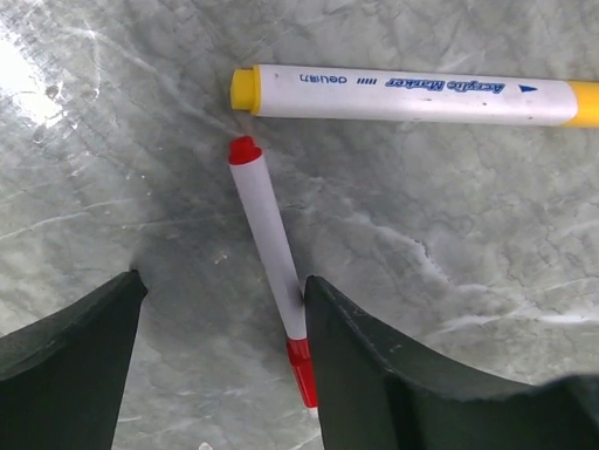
the red cap located at (300, 355) horizontal side vs hand: Right.
depth of the yellow cap located at (245, 84): 11.7 cm.
the yellow cap located at (245, 84) sideways distance from gripper: Right 0.7 cm.
